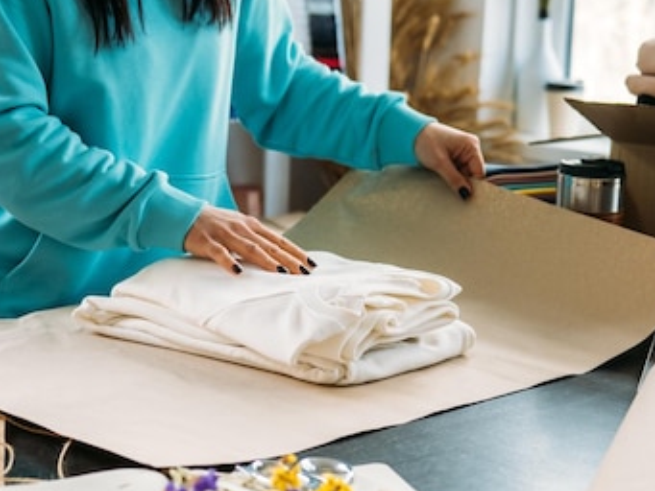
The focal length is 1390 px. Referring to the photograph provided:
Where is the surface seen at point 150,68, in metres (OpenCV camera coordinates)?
(-0.22, -0.22, 1.74)

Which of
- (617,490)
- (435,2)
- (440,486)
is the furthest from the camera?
(435,2)

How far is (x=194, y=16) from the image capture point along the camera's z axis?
1.78 m

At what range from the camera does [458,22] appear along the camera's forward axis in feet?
9.52

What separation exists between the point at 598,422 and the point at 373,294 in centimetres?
27

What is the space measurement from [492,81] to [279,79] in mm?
996

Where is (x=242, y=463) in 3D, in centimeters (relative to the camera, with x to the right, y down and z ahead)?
(-7, 19, 119)

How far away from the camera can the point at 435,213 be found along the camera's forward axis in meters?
1.91

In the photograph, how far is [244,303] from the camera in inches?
58.0

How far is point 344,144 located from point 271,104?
130 mm

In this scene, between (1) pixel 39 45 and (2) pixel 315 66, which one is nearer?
(1) pixel 39 45

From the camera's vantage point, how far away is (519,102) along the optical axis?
2.95 m

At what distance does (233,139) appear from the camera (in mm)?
2744

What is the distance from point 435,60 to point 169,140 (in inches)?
47.2

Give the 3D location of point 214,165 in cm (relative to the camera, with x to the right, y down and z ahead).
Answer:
(-16, -11, 192)

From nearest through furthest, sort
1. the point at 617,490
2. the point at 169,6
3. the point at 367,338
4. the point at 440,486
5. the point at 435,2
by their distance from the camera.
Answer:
1. the point at 617,490
2. the point at 440,486
3. the point at 367,338
4. the point at 169,6
5. the point at 435,2

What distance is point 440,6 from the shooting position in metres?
2.89

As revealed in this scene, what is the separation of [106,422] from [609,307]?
27.4 inches

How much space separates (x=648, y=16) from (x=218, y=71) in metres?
1.31

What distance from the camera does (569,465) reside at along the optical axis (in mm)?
1240

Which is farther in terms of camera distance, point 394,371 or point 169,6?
point 169,6

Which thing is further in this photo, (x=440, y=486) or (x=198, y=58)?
(x=198, y=58)

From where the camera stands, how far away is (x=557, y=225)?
5.90ft
